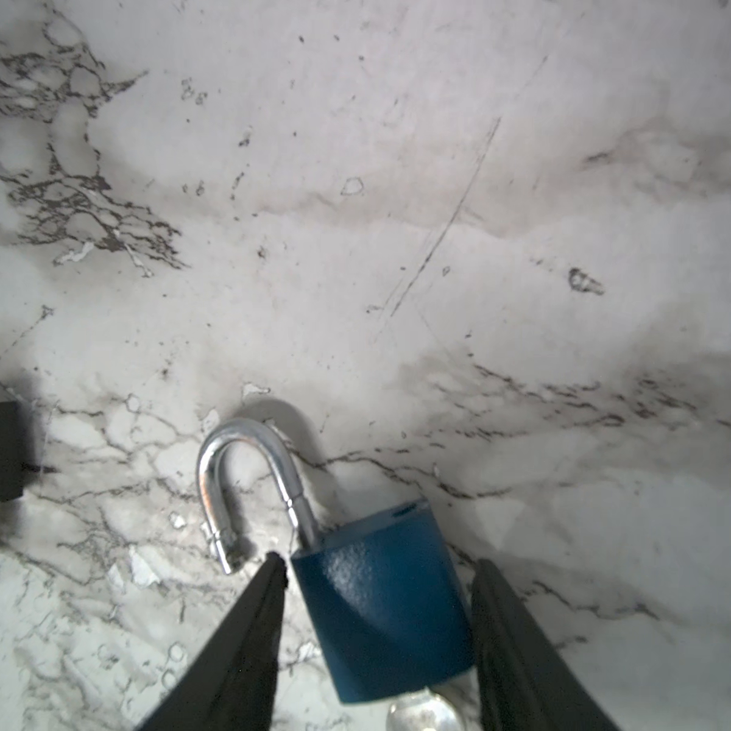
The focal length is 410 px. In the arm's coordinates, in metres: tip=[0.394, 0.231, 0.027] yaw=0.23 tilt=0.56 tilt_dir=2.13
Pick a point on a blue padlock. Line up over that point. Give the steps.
Blue padlock: pixel (383, 614)
Where the gripper would land: (376, 584)
Offset right in the image ≈ 0.002 m
Offset up in the image ≈ -0.007 m
Image right, in the arm's axes = (cos(yaw), sin(yaw)) = (cos(0.23), sin(0.23)) = (0.974, 0.228)
Image up, in the arm's axes = (-sin(yaw), cos(yaw)) = (-0.228, 0.974)
Move = offset right × image right + offset up × image up = 0.002 × (0.974, 0.228) + (-0.007) × (-0.228, 0.974) = (0.004, -0.006) m
Target = tip + move = (0.394, 0.231) + (0.004, -0.006) = (0.398, 0.225) m
Length of the move = √(0.004² + (-0.006)²) = 0.007 m
Already lined up (within 0.02 m)? 0.007 < 0.02, so yes
